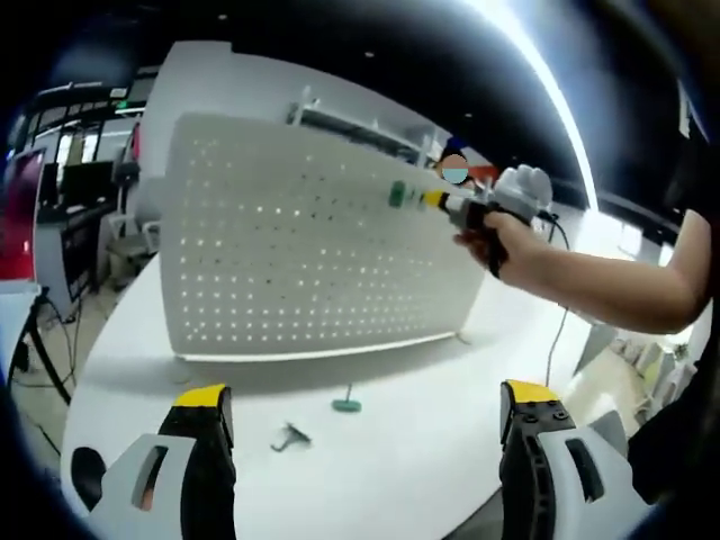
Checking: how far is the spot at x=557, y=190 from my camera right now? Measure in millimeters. About 3551 millimeters from the camera.
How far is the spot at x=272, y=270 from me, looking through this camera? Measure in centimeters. It's roughly 32.7 centimeters from the lens.
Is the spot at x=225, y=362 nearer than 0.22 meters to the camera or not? No
